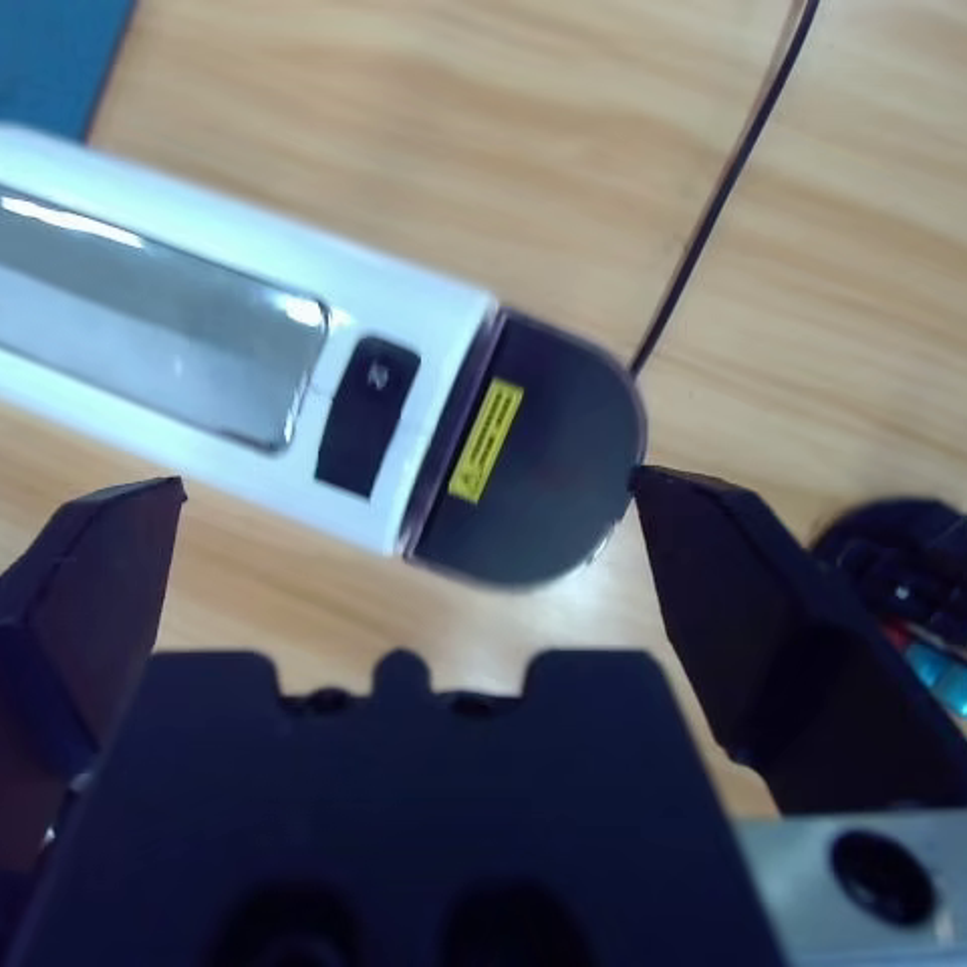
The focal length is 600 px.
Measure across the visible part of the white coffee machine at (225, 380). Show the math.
Real span ≈ 9.5 cm
Endpoints: (190, 477), (286, 216)
Span in the image = √((286 − 190)² + (477 − 216)²) = 278 px
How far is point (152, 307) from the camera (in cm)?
18.3
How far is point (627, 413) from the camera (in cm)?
21.8
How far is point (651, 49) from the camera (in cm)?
34.8
